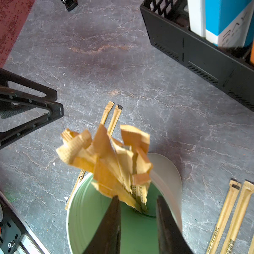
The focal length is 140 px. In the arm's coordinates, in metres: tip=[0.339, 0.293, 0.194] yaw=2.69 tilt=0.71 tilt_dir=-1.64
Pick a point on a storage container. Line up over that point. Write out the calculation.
Storage container: pixel (92, 220)
Going straight down, the gripper lands at: (169, 172)
Gap right in the image ~ -0.079 m
Gap up in the image ~ -0.042 m
Image right, in the arm's axes = (cos(yaw), sin(yaw)) = (cos(2.69), sin(2.69)) = (-0.900, 0.436)
Image up, in the arm's axes = (-sin(yaw), cos(yaw)) = (-0.436, -0.900)
Move = gap right * image right + gap up * image up = -0.079 * (-0.900, 0.436) + (-0.042) * (-0.436, -0.900) = (0.089, 0.003) m
New position = tip + move = (0.339, 0.293) + (0.089, 0.003) = (0.428, 0.296) m
Distance to move = sqrt(0.089**2 + 0.003**2) = 0.089 m
Already lined up (within 0.02 m)? 0.089 >= 0.02, so no
